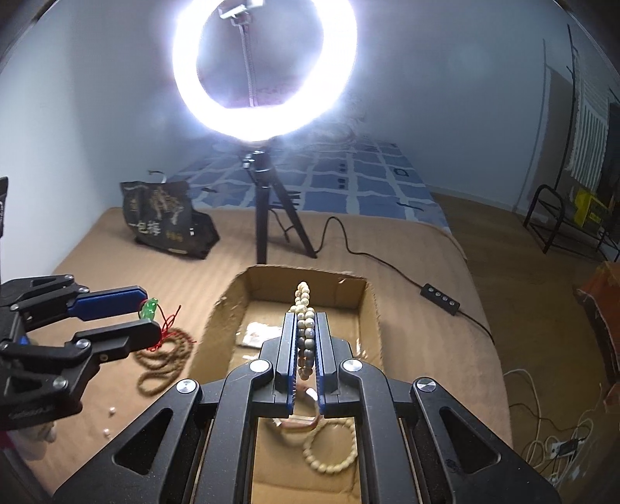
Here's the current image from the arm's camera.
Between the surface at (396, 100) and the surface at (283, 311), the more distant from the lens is the surface at (396, 100).
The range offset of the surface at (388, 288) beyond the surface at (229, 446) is 12 inches.
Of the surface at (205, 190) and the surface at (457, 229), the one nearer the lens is the surface at (205, 190).
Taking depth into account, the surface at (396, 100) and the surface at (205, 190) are 49 inches apart.
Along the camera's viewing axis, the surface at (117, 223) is 21 inches out.
